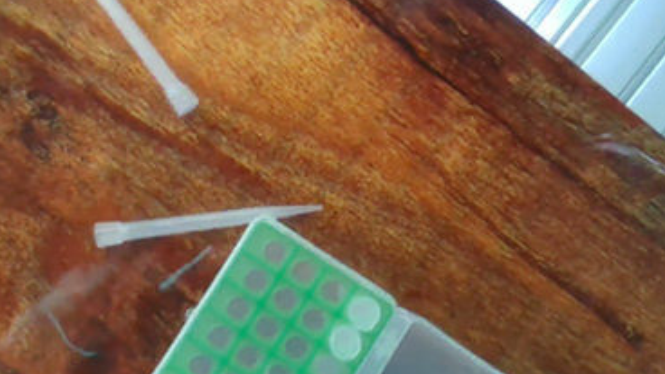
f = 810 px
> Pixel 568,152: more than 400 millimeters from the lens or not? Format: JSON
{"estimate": true}
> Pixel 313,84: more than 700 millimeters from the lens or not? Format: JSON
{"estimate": false}
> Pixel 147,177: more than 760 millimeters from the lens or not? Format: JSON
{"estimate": false}
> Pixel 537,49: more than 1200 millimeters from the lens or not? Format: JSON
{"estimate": false}
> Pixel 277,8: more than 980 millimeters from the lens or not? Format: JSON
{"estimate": false}
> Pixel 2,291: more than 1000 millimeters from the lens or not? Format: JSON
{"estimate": false}
